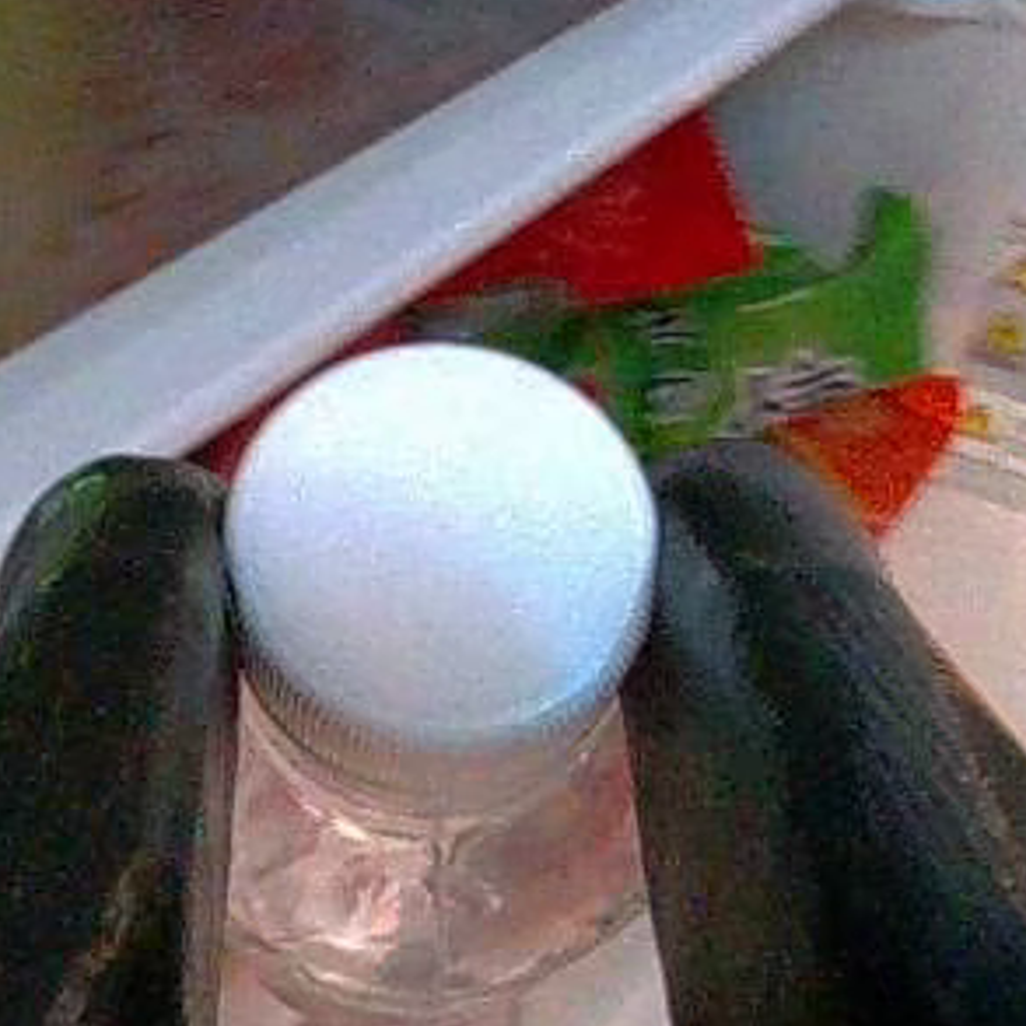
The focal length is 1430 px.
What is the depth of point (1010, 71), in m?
0.387
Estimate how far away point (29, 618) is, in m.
0.080
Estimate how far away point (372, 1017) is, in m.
0.129
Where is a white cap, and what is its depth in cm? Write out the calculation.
Location: (442, 516)
Edge pixels: (439, 348), (439, 810)
Size in pixels = 810 - 348 = 462 px
Physical size ≈ 3.1 cm
Distance = focal length × physical size / size in pixels = 1430 × 3.1 / 462 = 9.6 cm
